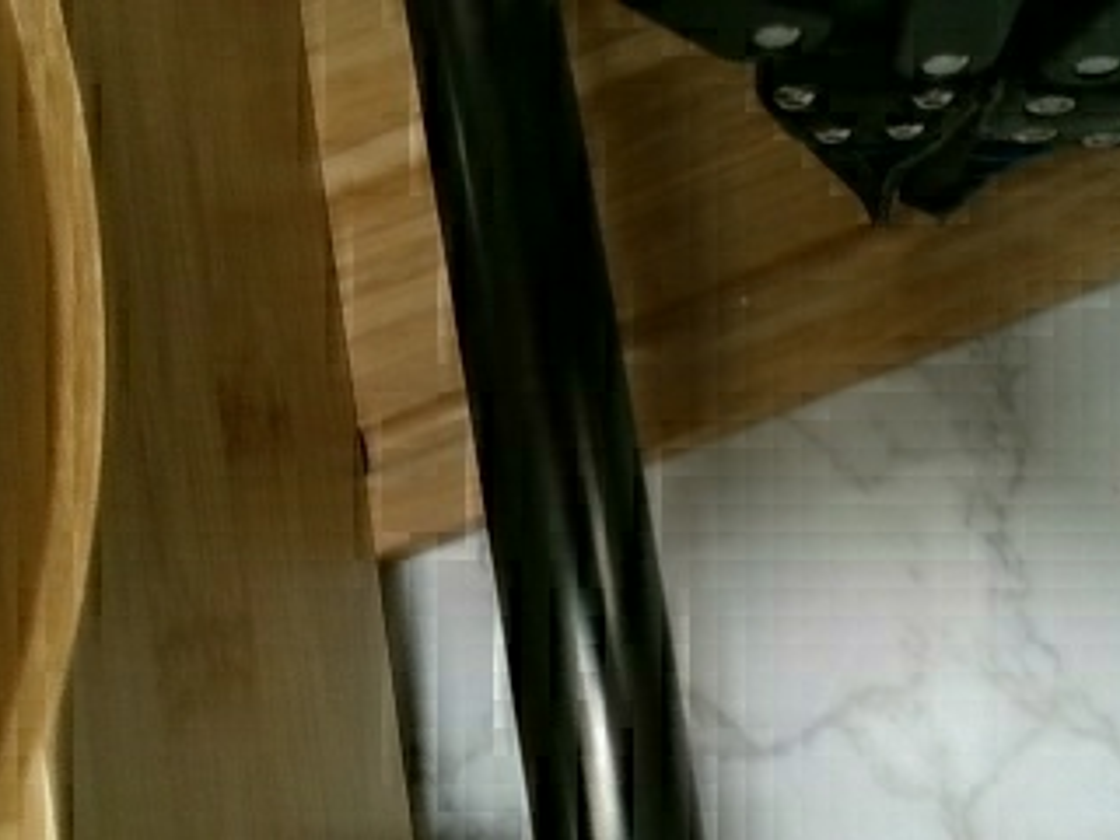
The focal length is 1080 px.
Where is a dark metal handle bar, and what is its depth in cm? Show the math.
Location: (610, 789)
Opposite edges: (479, 431), (627, 408)
Apparent size = √((627 - 479)² + (431 - 408)²) = 150 px
Actual size ≈ 2.0 cm
Distance from the camera = focal length × actual size / apparent size = 1080 × 2.0 / 150 = 14.4 cm
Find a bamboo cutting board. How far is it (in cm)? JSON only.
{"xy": [782, 299], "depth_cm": 21.1}
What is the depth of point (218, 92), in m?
0.184
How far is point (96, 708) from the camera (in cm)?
12.2
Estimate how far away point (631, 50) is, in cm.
21.7
